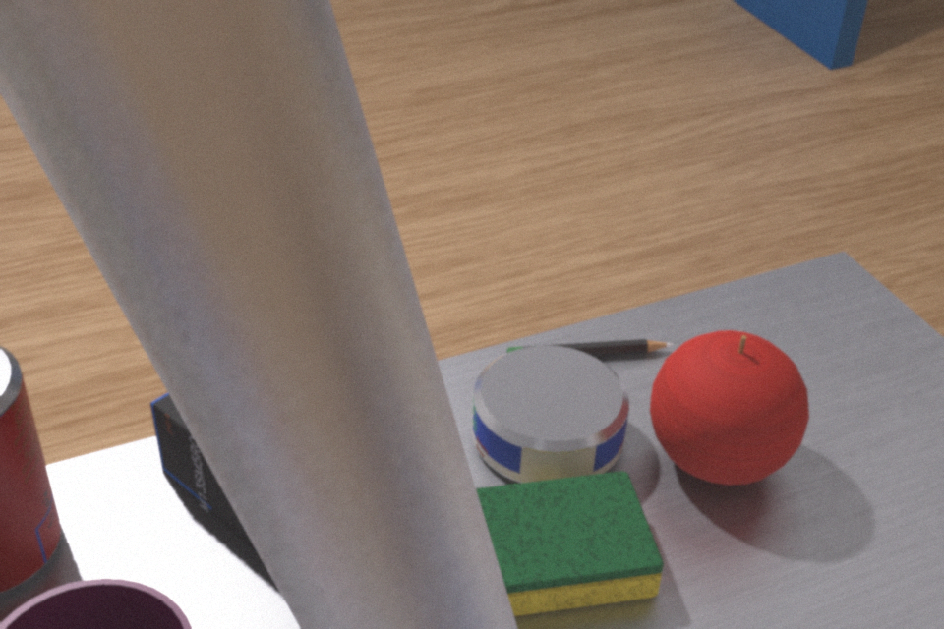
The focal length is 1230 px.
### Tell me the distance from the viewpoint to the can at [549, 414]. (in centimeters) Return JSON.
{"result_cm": 65.4}

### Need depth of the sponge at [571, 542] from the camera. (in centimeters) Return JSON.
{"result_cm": 59.9}

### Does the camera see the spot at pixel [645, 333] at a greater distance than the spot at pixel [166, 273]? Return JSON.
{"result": true}

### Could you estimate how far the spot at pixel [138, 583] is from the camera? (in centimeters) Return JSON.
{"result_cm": 47.9}

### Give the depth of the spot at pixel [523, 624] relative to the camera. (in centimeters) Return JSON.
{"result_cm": 58.9}

